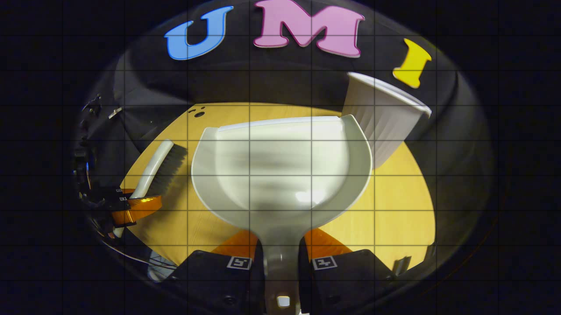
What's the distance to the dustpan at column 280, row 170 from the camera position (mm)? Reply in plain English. That's 164 millimeters.
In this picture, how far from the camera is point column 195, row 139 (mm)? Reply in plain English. Around 411 millimeters.
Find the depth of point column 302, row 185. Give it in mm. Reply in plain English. Approximately 154 millimeters.
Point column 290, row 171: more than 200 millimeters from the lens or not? nope
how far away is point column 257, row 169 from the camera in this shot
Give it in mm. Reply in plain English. It's 167 millimeters away.
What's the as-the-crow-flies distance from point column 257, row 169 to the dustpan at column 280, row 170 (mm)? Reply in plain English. 29 millimeters
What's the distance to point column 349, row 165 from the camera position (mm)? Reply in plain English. Somewhere near 148 millimeters.
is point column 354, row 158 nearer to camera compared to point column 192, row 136 yep
